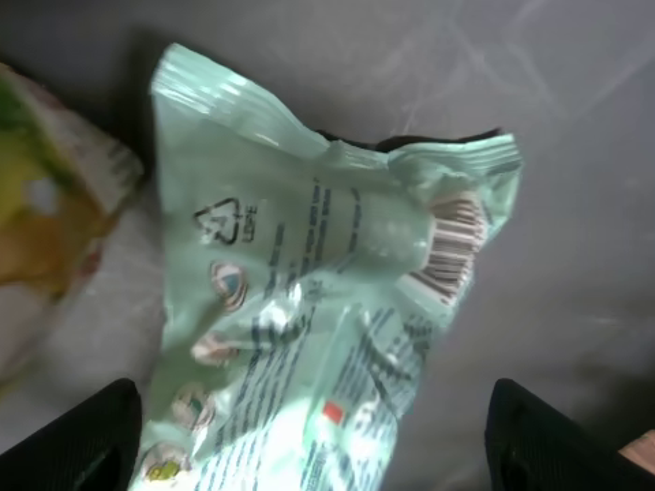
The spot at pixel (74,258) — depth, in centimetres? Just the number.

7.6

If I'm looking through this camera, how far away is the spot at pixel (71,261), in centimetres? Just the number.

7.5

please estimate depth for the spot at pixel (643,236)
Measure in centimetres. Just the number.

13.0

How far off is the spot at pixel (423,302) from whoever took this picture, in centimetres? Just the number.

10.5

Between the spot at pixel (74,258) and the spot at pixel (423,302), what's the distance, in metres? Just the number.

0.074

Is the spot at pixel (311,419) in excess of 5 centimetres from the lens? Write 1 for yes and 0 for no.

1

